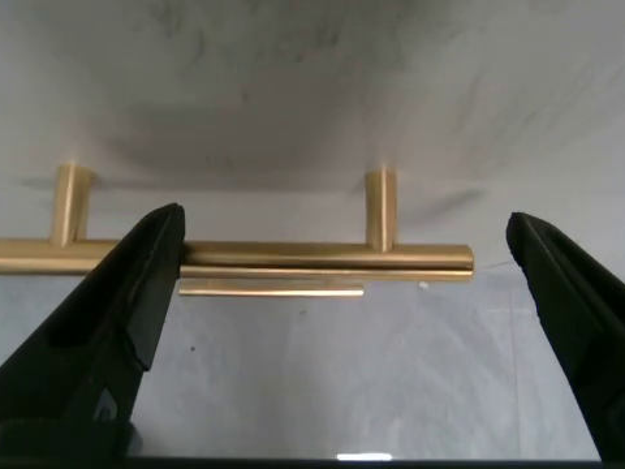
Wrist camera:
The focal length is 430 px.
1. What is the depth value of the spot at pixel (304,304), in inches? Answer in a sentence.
Seen from the camera, the spot at pixel (304,304) lies at a depth of 20.7 inches.
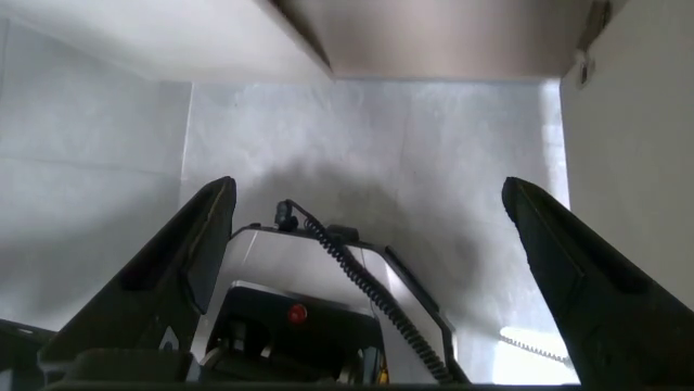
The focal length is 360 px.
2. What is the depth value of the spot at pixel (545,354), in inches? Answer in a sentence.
Seen from the camera, the spot at pixel (545,354) lies at a depth of 25.2 inches.
